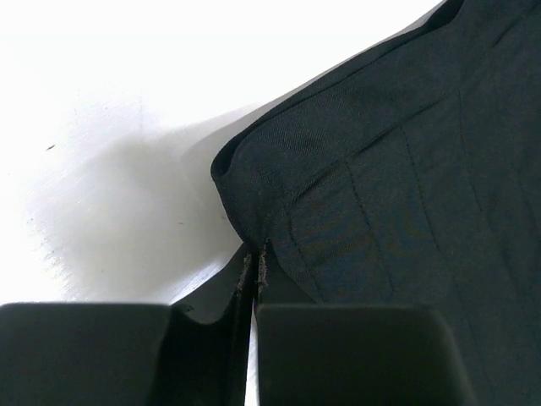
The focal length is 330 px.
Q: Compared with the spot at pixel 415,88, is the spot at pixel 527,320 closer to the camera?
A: No.
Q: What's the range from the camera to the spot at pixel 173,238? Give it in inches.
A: 5.7 inches.
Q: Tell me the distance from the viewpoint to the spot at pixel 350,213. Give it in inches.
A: 6.8 inches.
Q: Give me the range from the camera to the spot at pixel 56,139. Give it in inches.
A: 4.7 inches.
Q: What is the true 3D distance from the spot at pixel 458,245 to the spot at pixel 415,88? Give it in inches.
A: 4.1 inches.
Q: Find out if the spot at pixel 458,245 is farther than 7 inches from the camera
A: Yes.
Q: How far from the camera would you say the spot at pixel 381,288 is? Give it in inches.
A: 7.4 inches.
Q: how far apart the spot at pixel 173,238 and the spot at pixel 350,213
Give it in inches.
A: 3.5 inches.
